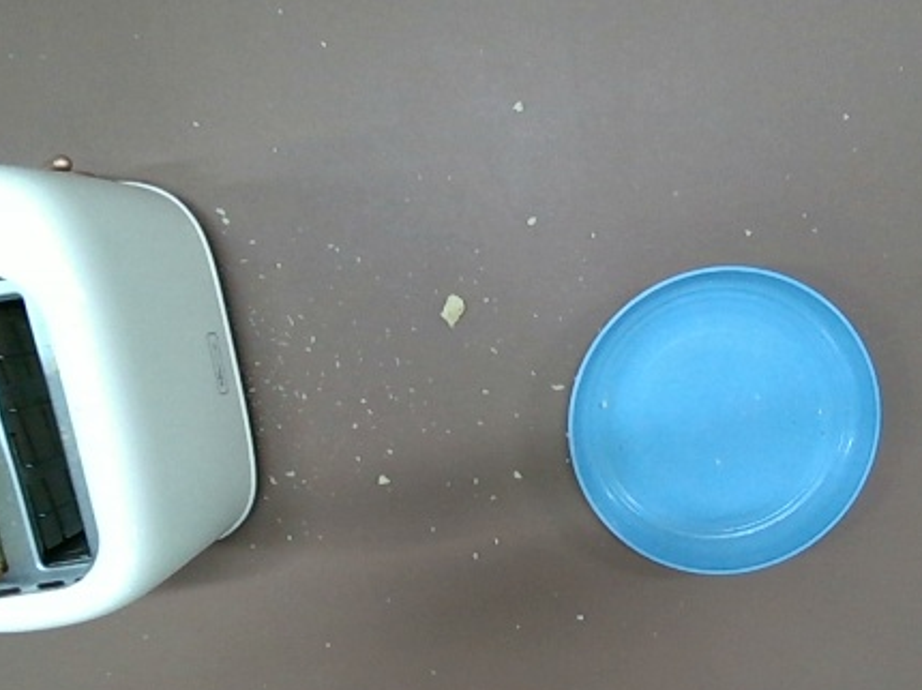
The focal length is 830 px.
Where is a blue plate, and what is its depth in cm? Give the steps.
Position in the image: (723, 410)
Edges: (613, 531), (836, 309)
Span in pixels = √((836 − 613)² + (531 − 309)²) = 315 px
Physical span ≈ 19.9 cm
Distance = focal length × physical span ÷ span in pixels = 830 × 19.9 ÷ 315 = 52.4 cm
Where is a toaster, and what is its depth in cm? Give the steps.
Position in the image: (65, 286)
Edges: (0, 165), (104, 613)
Span in pixels = √((104 − 0)² + (613 − 165)²) = 460 px
Physical span ≈ 21.3 cm
Distance = focal length × physical span ÷ span in pixels = 830 × 21.3 ÷ 460 = 38.4 cm
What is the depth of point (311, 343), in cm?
53.8
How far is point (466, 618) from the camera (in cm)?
57.4
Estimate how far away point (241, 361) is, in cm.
54.0
